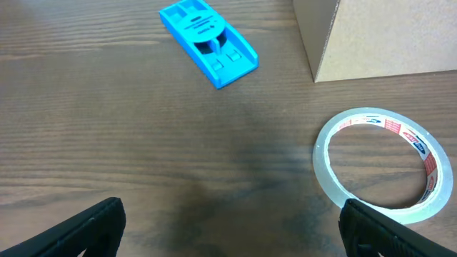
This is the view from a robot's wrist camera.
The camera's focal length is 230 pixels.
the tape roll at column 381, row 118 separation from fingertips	0.166 m.
